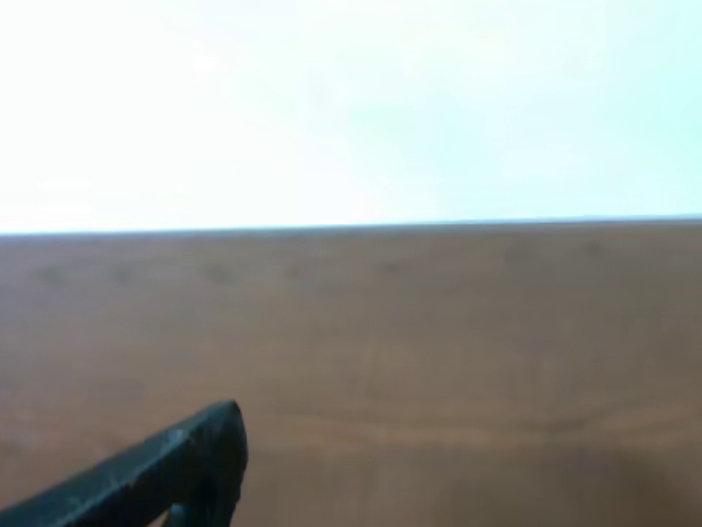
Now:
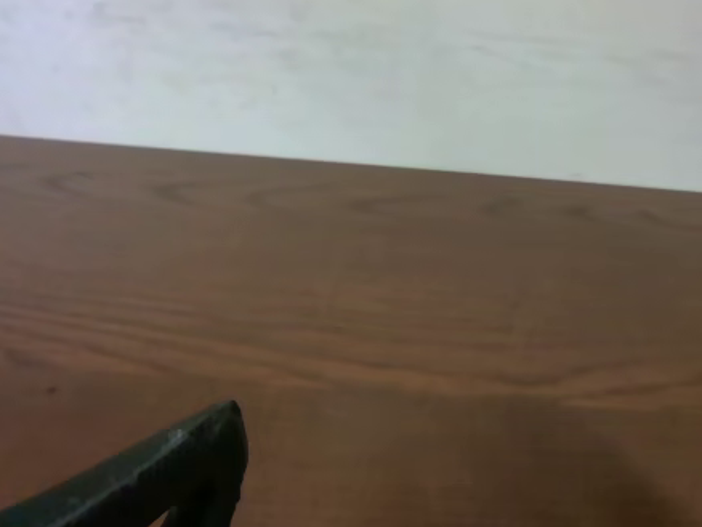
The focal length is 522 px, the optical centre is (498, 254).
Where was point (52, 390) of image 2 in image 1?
hidden
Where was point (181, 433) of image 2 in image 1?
on the gripper
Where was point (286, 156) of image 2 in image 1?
[318, 223]
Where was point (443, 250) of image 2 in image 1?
[469, 304]
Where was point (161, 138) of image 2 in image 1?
[207, 220]
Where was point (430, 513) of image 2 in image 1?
out of view
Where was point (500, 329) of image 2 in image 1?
[527, 377]
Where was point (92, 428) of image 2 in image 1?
hidden
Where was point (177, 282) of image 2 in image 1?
[238, 359]
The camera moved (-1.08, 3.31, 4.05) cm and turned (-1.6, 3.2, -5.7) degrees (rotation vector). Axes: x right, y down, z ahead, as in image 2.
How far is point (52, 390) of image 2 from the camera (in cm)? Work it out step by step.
Match in image 1: hidden, so can't triangulate
Depth by eye ≈ 29.9 cm
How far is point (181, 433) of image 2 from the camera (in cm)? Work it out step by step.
Match in image 1: it moves with the camera, so can't triangulate
Depth by eye ≈ 7.8 cm
